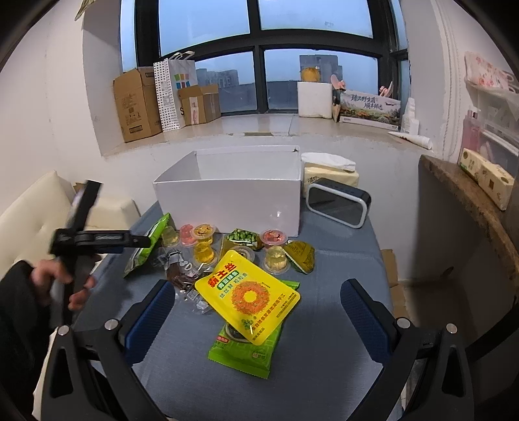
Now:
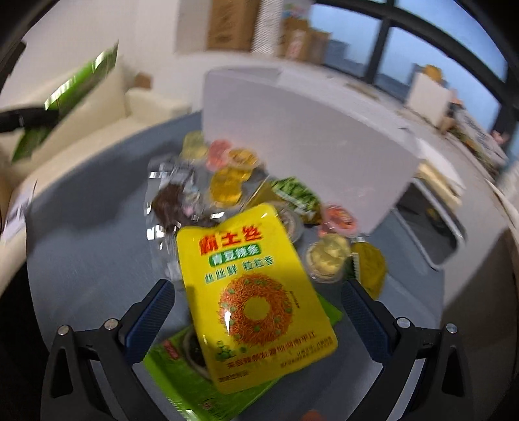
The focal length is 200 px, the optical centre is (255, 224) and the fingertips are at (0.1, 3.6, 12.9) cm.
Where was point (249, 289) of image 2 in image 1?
[242, 290]
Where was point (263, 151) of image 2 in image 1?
[212, 222]
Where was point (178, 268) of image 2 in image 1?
[203, 301]
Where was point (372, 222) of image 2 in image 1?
[294, 227]
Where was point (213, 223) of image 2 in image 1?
[208, 273]
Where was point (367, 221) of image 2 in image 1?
[289, 229]
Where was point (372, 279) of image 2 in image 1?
[302, 258]
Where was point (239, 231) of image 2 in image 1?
[224, 268]
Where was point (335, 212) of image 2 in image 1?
[268, 234]
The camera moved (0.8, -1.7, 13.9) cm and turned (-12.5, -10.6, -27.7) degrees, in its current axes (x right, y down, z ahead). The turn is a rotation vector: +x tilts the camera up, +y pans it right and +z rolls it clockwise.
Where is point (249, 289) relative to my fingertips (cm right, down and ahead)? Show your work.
Same point in image 1: (242, 290)
Lens distortion: small
Corrected for the turn = (242, 290) rotated by (12.5, 10.6, 27.7) degrees = (260, 241)
Parallax in y = 241 - 289 = -48 px
Pixels from centre = 241 - 224 = 17 px
Depth = (focal length * move down - pixels from centre * move ahead) / parallax = (200 * (-1.7) - 17 * 13.9) / (-48) = (-340 - 236.3) / (-48) = -576.3 / (-48) = 12.0 cm
Right of the camera ~ -0.4 cm
Down from the camera ~ 4.1 cm
Offset = (right, down, depth) - fingertips = (-0.4, 4.1, 12.0) - (0.1, 3.6, 12.9) = (-0.5, 0.5, -0.9) cm
Between the fingers? yes
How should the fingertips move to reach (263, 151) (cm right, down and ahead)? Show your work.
Same point in image 1: (212, 222)
Lens distortion: too large to triangulate
Depth by eye ~ 23.5 cm
Right of the camera ~ 0.9 cm
Down from the camera ~ -8.9 cm
Offset = (right, down, depth) - fingertips = (0.9, -8.9, 23.5) - (0.1, 3.6, 12.9) = (0.8, -12.5, 10.6) cm
Between the fingers? no
